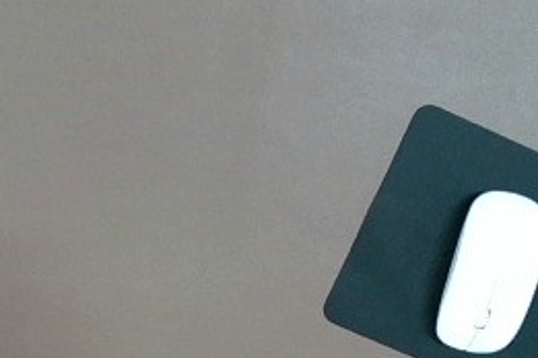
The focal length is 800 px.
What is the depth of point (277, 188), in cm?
54.7
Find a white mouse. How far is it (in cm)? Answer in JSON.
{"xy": [499, 258], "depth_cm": 52.9}
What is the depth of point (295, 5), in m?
0.523
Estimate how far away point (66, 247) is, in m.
0.558
